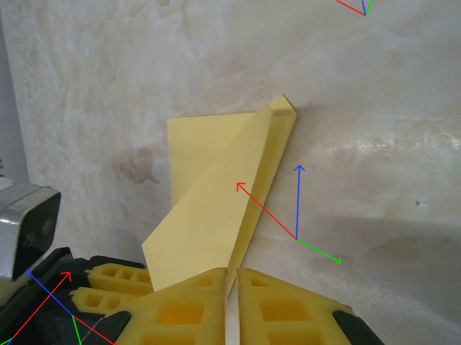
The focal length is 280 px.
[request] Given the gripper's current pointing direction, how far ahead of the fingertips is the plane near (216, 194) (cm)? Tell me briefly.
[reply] 6.0 centimetres more.
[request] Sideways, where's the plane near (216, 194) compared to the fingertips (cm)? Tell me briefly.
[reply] It comes to 0.8 centimetres to the left.
